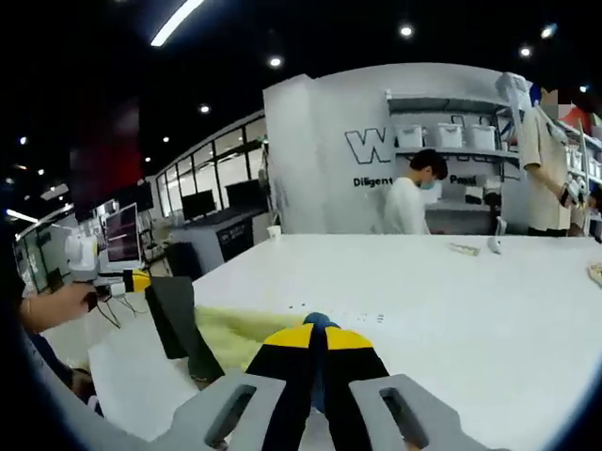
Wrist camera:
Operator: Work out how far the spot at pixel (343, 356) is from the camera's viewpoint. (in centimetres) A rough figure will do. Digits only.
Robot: 8
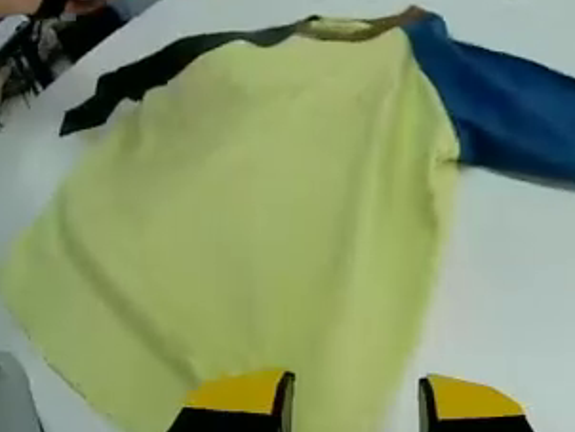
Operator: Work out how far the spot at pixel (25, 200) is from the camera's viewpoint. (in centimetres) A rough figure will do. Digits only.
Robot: 37
